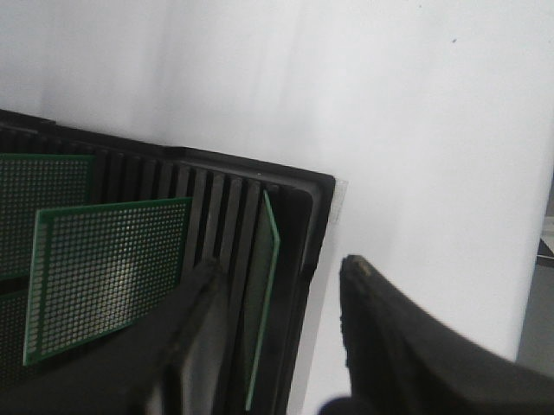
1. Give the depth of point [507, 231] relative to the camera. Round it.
22 centimeters
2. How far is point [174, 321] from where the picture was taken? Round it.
8 centimeters
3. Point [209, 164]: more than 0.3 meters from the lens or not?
no
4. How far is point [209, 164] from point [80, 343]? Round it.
10 centimeters
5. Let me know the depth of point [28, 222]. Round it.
21 centimeters
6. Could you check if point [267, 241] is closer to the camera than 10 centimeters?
no
